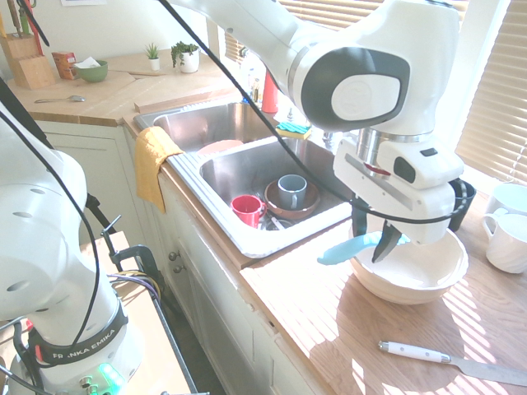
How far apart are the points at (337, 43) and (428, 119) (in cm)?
14.0
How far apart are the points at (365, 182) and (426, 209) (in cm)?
11.3
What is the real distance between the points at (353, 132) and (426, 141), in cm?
12.5
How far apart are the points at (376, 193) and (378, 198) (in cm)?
0.7
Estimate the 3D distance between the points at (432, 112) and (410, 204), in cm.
10.7
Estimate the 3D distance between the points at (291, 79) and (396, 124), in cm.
12.8
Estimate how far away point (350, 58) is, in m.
0.299
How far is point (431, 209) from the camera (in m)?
0.360
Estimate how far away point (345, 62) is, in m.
0.299
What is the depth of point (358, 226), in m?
0.525
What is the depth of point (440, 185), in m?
0.365
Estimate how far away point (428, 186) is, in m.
0.355
